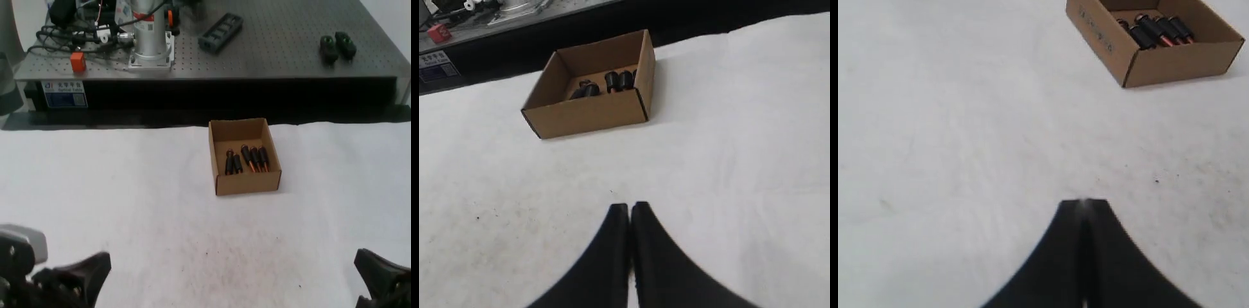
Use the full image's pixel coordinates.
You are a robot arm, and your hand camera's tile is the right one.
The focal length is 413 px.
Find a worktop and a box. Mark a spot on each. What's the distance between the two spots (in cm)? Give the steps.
Worktop: pixel (938, 142), depth ~ 31.4 cm
Box: pixel (1182, 62), depth ~ 43.4 cm
Offset across the image ~ 22.7 cm
Depth offset = 43.4 - 31.4 = 12.0 cm
Straight-line distance = sqrt(offset across the image**2 + depth offset**2) = sqrt(22.7**2 + 12.0**2) = 25.7 cm
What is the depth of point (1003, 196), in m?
0.292
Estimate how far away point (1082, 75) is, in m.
0.419
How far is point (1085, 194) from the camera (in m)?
0.309
